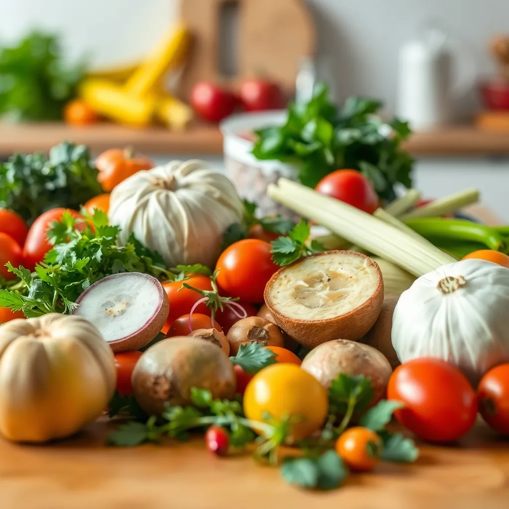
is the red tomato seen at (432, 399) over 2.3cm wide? yes
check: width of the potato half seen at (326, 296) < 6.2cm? no
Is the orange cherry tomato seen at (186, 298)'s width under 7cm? yes
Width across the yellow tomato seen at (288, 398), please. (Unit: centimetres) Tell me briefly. Somewhere near 4.9cm.
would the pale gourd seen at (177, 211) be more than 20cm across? no
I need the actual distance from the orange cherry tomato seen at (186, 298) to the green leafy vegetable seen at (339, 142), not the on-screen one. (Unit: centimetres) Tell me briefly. Around 35.1cm, point to point.
